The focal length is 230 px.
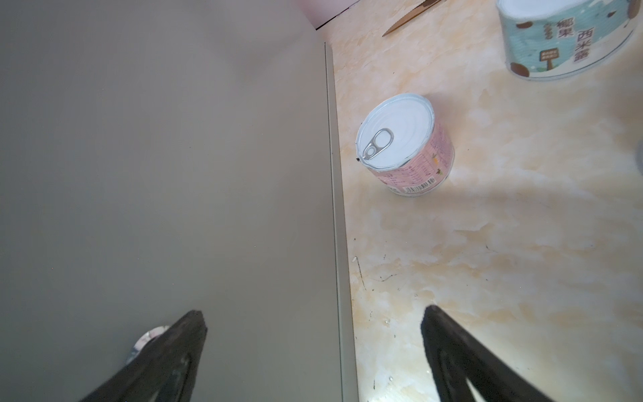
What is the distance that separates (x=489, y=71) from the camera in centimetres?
22.8

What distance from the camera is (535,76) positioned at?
194 millimetres

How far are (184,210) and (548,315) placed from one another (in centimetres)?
24.0

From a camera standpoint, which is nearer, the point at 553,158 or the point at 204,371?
the point at 204,371

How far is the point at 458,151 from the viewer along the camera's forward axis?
0.22 m

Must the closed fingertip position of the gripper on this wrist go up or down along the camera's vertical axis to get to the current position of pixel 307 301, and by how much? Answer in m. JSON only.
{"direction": "down", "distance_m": 0.041}

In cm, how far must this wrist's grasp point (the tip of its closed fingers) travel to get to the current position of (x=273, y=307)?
8.7

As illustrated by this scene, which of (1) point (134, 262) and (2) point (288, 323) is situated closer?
(1) point (134, 262)

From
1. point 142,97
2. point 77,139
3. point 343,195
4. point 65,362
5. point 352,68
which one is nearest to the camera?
point 65,362

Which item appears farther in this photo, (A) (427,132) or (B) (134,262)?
(A) (427,132)

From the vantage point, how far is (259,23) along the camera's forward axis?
287mm

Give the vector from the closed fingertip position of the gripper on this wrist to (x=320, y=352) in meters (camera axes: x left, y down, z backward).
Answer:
(-0.008, 0.078, -0.096)

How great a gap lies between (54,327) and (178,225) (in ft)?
0.20

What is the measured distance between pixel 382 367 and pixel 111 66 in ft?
0.94

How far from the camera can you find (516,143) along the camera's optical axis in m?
0.19

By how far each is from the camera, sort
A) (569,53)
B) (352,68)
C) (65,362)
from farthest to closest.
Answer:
(352,68), (569,53), (65,362)

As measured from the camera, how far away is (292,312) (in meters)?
0.18

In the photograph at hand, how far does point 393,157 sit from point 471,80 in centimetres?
13.3

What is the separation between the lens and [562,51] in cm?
16.9

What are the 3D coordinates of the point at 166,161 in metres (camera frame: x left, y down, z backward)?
(0.092, -0.017, -0.143)

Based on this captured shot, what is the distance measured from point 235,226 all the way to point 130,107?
0.311ft

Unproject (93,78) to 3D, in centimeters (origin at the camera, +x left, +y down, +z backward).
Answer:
(12.2, -5.9, -12.6)

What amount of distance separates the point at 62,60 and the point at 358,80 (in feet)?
1.12

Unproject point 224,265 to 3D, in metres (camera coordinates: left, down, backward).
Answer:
(0.059, 0.047, -0.151)

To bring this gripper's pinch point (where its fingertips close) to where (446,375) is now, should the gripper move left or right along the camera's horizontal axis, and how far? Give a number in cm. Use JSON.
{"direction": "right", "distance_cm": 4.9}

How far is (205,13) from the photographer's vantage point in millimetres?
214

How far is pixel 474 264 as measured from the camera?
0.18m
